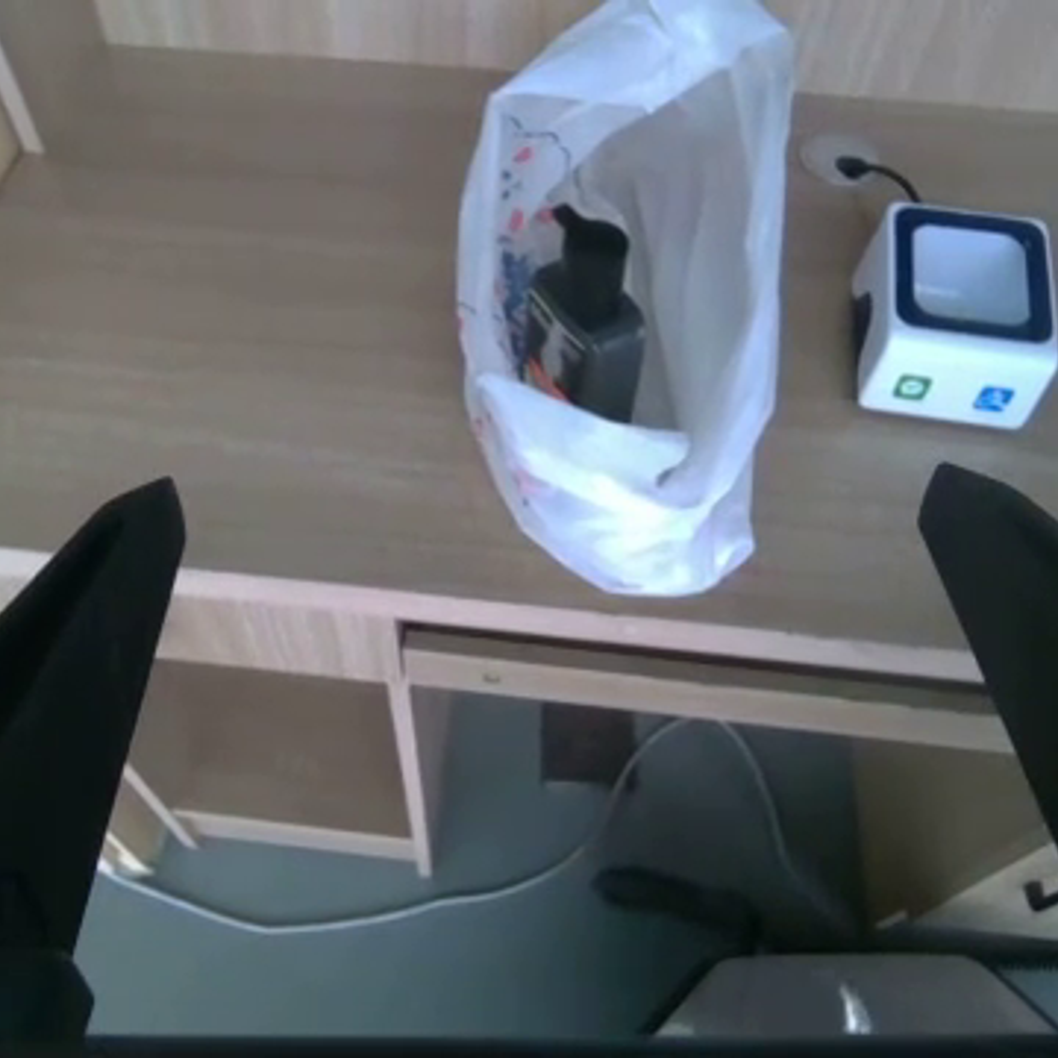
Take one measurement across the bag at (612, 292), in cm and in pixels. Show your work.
Physical span: about 16.0 cm
Edges: (458, 283), (778, 302)
Apparent span = sqrt((778 - 458)^2 + (302 - 283)^2) = 321 px
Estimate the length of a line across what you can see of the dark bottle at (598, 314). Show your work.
Physical span: about 5.8 cm
Edges: (529, 305), (642, 321)
Apparent span = sqrt((642 - 529)^2 + (321 - 305)^2) = 114 px
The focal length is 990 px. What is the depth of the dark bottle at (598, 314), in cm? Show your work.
Depth = focal length * physical span / apparent span = 990 * 5.8 / 114 = 50.4 cm
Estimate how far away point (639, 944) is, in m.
1.08
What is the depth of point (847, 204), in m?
0.68
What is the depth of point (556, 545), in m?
0.48
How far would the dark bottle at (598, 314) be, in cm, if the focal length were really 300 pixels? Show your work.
Depth = focal length * physical span / apparent span = 300 * 5.8 / 114 = 15.3 cm
